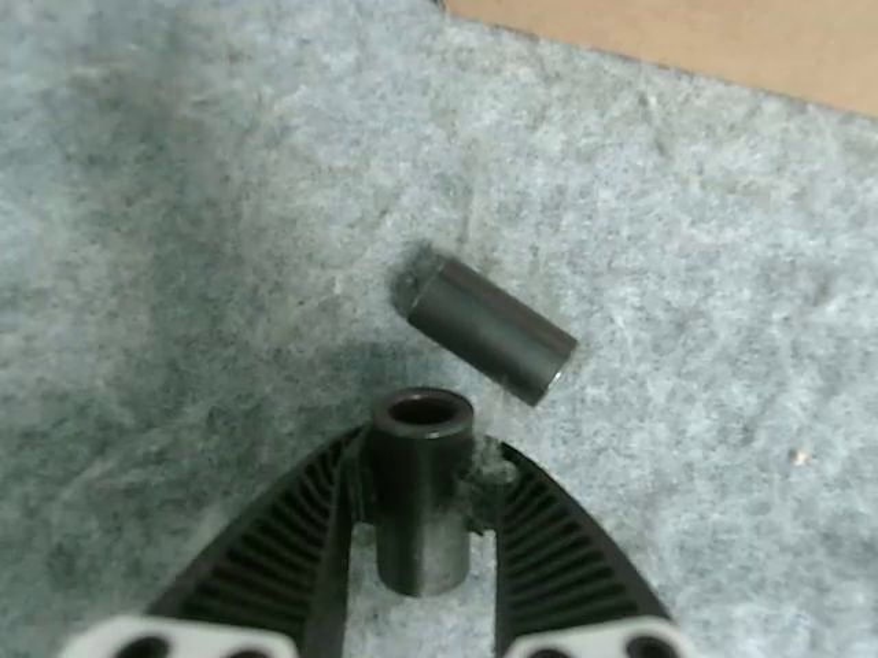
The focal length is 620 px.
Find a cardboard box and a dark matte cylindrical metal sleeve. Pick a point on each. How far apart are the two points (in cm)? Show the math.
Cardboard box: at (805, 48), depth ≈ 14.4 cm
Dark matte cylindrical metal sleeve: at (476, 321), depth ≈ 12.5 cm
Gap in the image plane ≈ 10.0 cm
Depth gap = 14.4 - 12.5 = 1.9 cm
Straight-line distance = √(gap in the image plane² + depth gap²) = √(10.0² + 1.9²) = 10.2 cm
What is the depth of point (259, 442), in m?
0.129
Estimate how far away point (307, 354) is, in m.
0.135
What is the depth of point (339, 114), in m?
0.150
